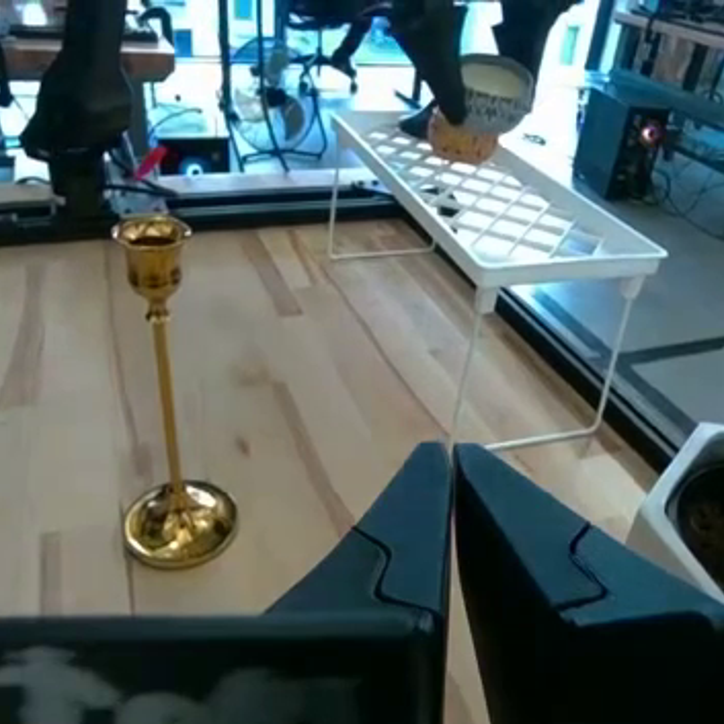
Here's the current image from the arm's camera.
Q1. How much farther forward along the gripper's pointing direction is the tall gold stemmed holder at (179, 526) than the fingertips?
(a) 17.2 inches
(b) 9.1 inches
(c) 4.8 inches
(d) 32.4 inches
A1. b

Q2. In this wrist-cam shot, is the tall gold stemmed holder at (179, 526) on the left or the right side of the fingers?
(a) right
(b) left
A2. b

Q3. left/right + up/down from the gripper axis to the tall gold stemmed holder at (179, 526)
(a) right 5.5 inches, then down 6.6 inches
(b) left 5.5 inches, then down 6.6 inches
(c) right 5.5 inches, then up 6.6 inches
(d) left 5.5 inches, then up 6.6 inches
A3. b

